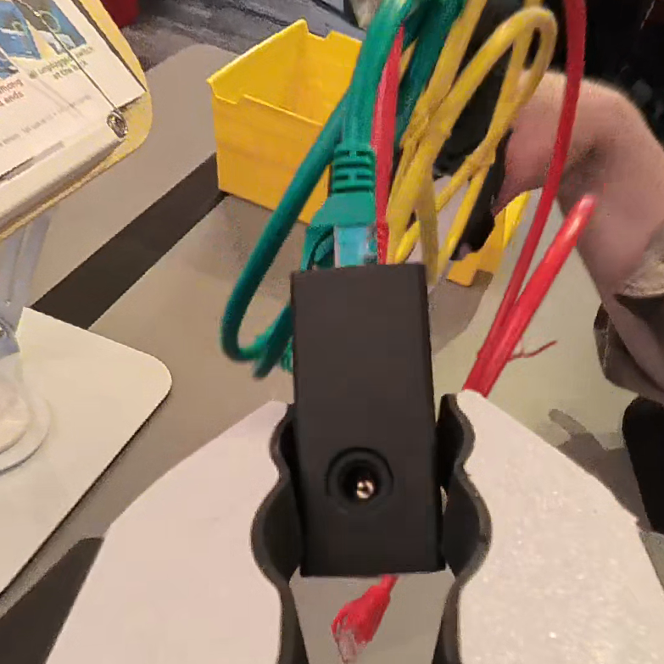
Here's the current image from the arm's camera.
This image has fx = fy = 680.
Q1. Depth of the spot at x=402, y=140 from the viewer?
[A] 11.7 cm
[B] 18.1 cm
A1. [B] 18.1 cm

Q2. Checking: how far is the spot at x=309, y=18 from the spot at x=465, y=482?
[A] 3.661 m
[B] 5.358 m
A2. [A] 3.661 m

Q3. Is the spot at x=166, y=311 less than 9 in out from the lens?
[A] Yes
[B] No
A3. [B] No

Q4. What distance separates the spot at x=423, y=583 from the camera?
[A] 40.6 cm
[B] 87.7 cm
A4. [A] 40.6 cm

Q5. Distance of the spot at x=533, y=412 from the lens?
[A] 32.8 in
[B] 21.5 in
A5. [B] 21.5 in

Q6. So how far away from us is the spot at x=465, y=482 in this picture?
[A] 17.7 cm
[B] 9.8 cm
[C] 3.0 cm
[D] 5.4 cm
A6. [B] 9.8 cm

